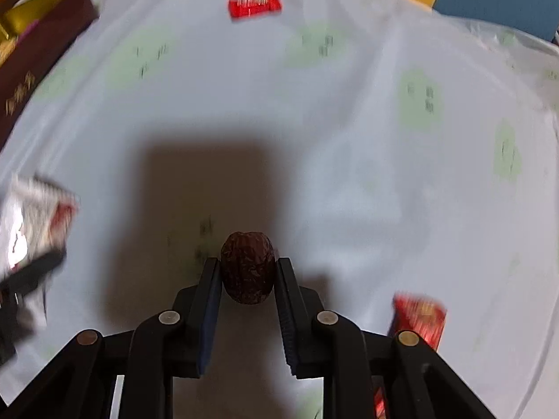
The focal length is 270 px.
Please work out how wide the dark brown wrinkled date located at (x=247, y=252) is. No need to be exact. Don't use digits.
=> twenty-two millimetres
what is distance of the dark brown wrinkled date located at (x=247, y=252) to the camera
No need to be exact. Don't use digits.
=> one hundred eight millimetres
